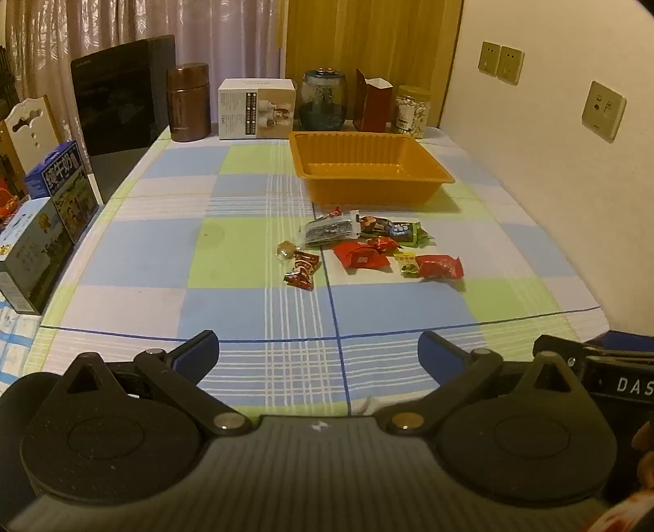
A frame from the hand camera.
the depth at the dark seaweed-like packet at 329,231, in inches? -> Depth: 16.1 inches.
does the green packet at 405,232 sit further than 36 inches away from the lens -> No
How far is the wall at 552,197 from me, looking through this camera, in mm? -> 481 millimetres or so.
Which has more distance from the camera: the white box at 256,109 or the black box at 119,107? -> Looks like the black box.
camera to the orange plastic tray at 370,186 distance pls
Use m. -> 0.478 metres from the camera.
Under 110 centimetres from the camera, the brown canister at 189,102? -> Yes
